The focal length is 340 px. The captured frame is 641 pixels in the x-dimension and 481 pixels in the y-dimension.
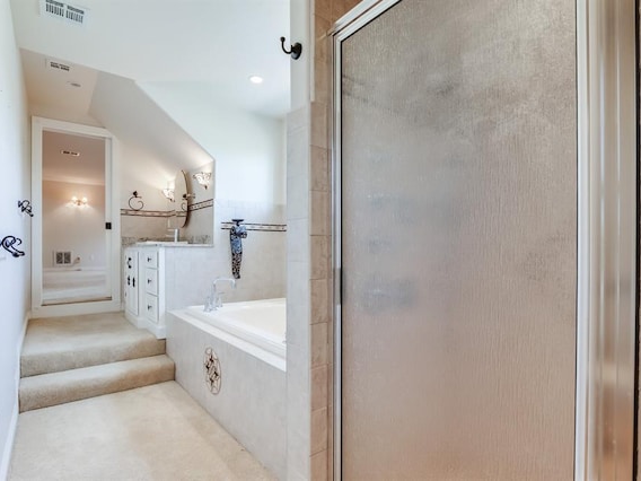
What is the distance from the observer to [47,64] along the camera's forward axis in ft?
10.6

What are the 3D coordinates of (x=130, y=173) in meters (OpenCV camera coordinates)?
(-2.65, -0.94, 4.89)

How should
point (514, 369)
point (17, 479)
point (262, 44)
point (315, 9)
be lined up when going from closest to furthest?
point (514, 369), point (315, 9), point (17, 479), point (262, 44)

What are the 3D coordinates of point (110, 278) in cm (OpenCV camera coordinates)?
(-286, 52, 478)

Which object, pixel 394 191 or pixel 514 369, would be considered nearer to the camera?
pixel 514 369

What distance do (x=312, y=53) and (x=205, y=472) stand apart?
6.81 ft

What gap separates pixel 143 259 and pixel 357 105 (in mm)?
3461

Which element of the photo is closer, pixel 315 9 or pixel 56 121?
pixel 315 9

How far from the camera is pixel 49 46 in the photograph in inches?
112

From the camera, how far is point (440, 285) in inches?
34.6

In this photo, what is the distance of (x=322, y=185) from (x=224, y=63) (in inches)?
93.5

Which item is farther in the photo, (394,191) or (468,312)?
(394,191)

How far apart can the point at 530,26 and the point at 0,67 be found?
2.50 m

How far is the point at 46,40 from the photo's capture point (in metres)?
2.75

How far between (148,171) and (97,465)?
13.0ft

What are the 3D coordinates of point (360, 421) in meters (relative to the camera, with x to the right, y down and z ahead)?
(0.14, 0.62, 1.15)

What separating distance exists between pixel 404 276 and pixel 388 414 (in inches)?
17.2

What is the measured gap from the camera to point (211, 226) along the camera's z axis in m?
3.96

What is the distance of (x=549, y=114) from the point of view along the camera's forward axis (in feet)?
2.24

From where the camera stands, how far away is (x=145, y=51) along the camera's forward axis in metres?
2.84

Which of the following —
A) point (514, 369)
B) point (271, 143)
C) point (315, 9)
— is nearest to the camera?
point (514, 369)

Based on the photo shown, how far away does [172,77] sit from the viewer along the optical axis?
10.8 ft

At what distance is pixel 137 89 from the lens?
3.49 m
